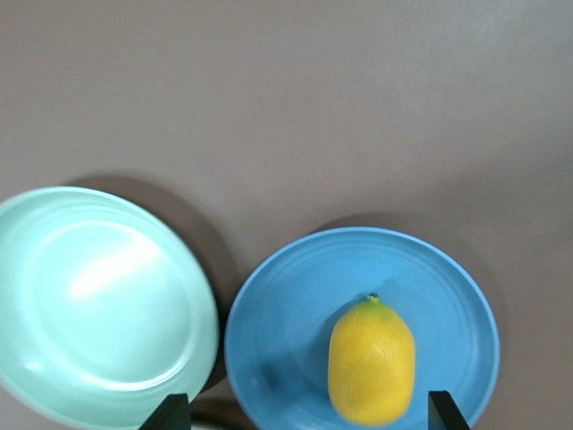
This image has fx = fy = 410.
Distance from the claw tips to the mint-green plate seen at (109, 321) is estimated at 24 centimetres.
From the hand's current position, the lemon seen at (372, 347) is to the right.
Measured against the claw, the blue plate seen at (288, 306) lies left.
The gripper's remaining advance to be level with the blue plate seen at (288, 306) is 15 centimetres.
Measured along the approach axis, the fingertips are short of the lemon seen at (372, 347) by 10 centimetres.
